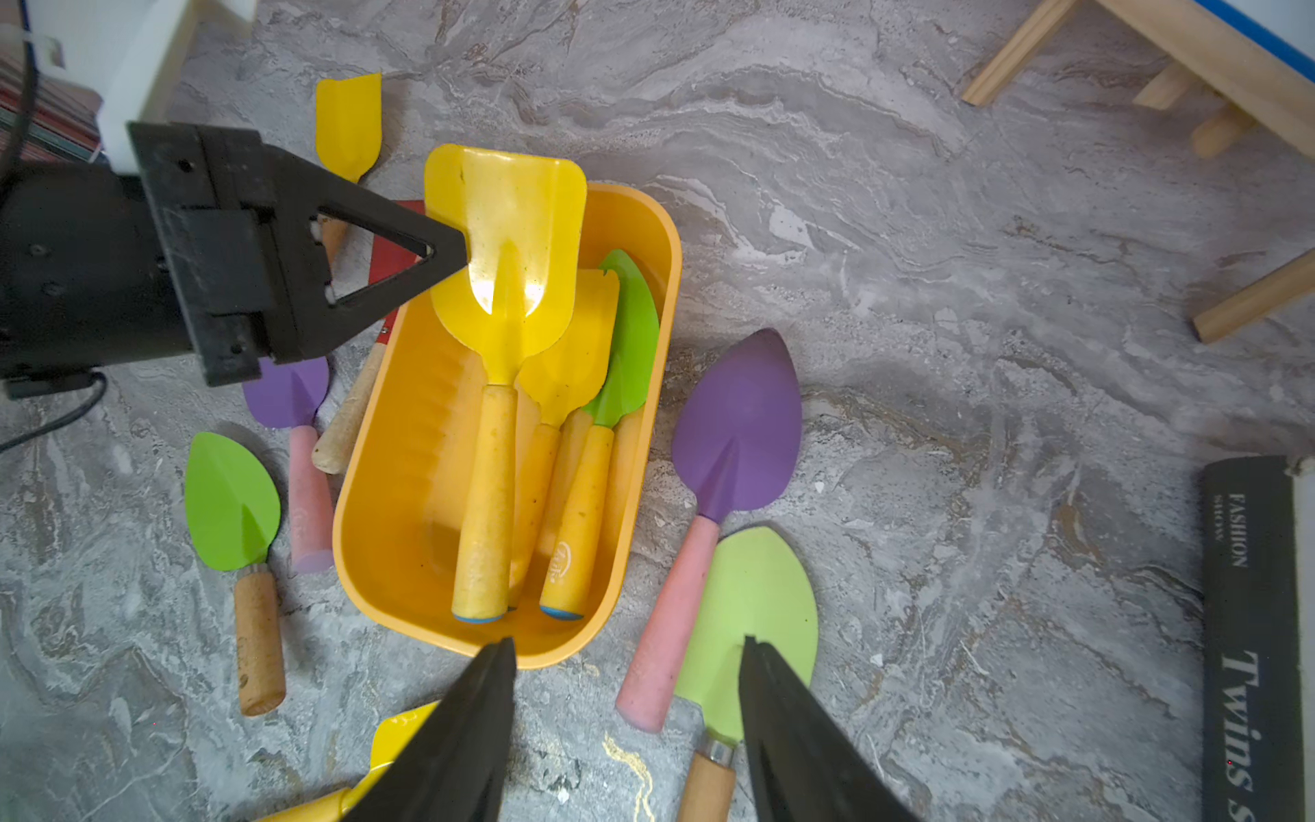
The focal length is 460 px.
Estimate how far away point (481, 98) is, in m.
0.402
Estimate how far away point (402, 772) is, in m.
0.063
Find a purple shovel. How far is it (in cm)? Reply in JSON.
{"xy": [737, 438], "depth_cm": 27.9}
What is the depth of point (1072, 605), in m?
0.233
